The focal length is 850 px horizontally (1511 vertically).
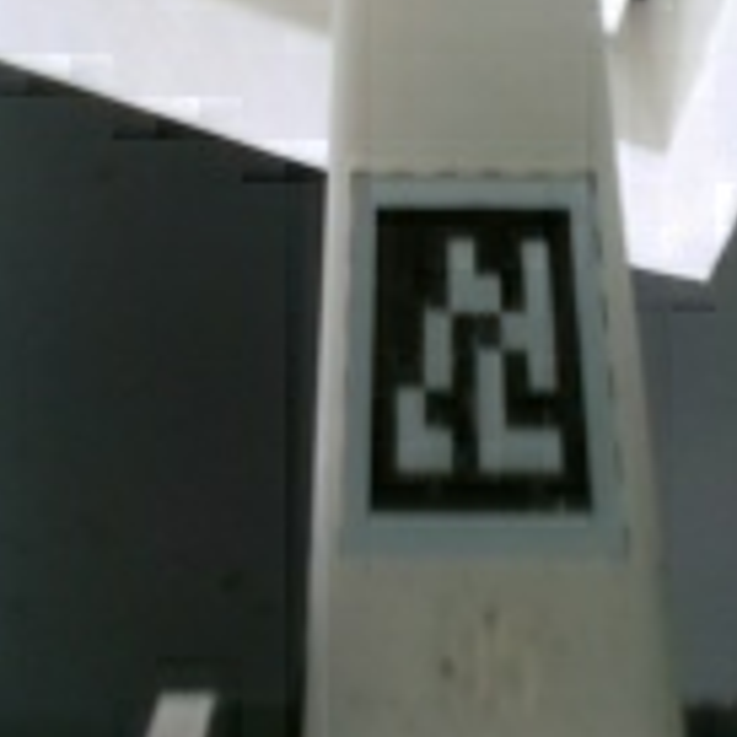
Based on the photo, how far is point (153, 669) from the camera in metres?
0.336

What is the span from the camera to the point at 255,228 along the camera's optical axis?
227 millimetres

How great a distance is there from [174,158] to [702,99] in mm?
127

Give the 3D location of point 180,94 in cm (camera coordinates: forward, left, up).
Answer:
(17.1, 3.7, 3.1)

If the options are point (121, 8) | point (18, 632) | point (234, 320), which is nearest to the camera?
point (121, 8)

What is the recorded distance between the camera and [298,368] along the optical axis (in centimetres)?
25.2

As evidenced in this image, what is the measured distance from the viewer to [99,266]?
237 millimetres

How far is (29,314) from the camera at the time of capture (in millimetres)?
248

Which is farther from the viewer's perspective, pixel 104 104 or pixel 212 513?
pixel 212 513

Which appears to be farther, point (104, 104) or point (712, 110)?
point (104, 104)

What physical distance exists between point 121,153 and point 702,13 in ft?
0.459

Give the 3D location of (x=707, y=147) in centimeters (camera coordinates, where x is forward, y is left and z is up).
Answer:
(17.0, -7.0, 2.5)

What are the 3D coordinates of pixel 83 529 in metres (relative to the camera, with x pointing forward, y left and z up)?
(0.295, 0.096, -0.030)

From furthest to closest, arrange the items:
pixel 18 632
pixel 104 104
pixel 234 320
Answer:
pixel 18 632, pixel 234 320, pixel 104 104

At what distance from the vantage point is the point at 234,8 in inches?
6.37

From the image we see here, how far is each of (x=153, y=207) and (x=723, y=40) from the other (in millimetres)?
142

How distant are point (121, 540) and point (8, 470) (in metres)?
0.038

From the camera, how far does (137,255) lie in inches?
9.23

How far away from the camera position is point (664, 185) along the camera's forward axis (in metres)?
0.176

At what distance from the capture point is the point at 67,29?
167 millimetres

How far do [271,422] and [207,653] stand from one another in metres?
0.088

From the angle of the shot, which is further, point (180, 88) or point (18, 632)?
point (18, 632)
